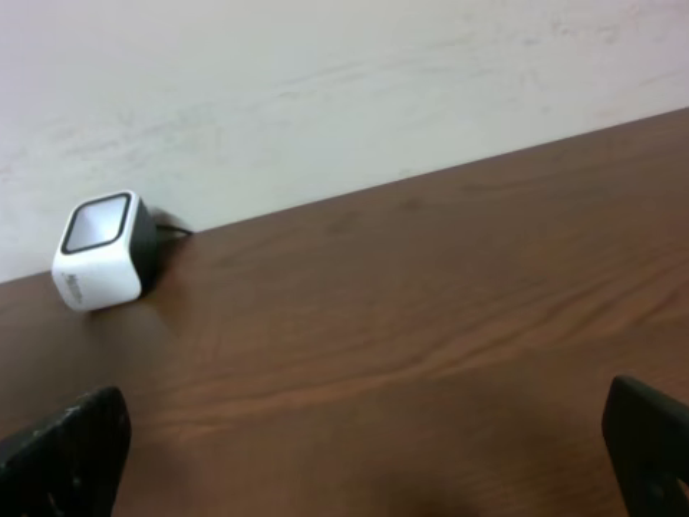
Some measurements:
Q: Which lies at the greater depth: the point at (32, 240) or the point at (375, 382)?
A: point at (32, 240)
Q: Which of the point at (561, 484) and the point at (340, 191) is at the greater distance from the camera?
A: point at (340, 191)
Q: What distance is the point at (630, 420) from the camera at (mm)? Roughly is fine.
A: 85
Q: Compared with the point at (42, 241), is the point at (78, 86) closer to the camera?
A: Yes.
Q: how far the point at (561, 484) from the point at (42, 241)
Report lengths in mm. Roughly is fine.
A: 634
